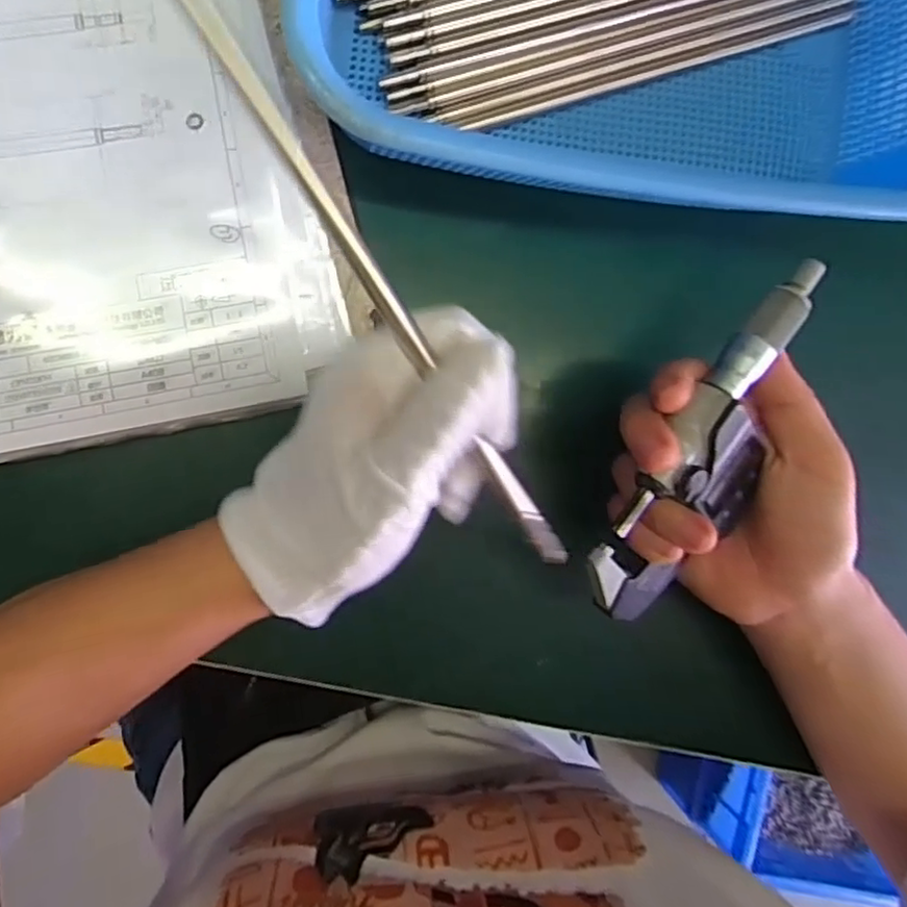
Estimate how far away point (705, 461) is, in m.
0.25
